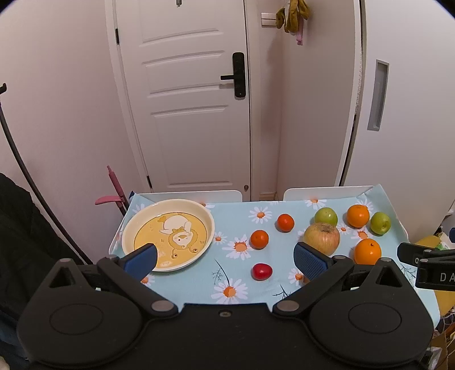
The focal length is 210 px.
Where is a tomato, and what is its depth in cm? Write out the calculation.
Position in the image: (285, 222)
Edges: (278, 216), (291, 229)
Apparent span = √((291 − 278)² + (229 − 216)²) = 18 px
Actual span ≈ 3.9 cm
Depth = focal length × actual span ÷ apparent span = 210 × 3.9 ÷ 18 = 45.5 cm
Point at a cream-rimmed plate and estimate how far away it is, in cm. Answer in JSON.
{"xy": [181, 226], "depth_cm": 47.6}
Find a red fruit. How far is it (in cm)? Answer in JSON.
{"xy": [261, 271], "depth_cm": 35.4}
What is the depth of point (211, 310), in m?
0.059
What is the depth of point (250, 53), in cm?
100.5
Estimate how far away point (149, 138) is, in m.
1.355
